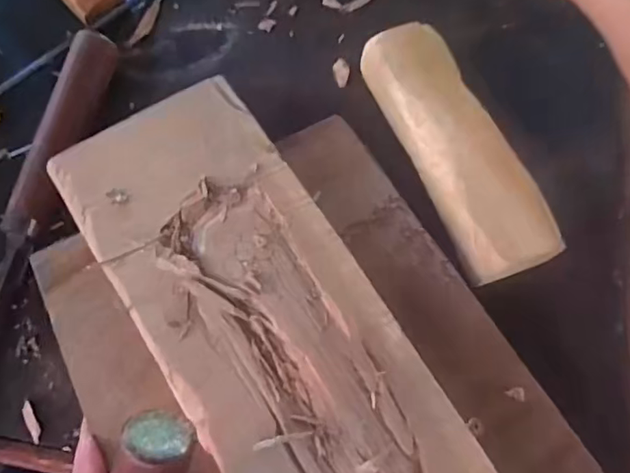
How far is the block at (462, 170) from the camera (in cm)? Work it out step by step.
Endpoints: (394, 27), (524, 272)
Actual size: about 17.7 cm
Size in pixels = sqrt((524 - 394)^2 + (272 - 27)^2) = 277 px
Focal length: about 530 px
Distance = focal length * actual size / size in pixels = 530 * 17.7 / 277 = 33.9 cm
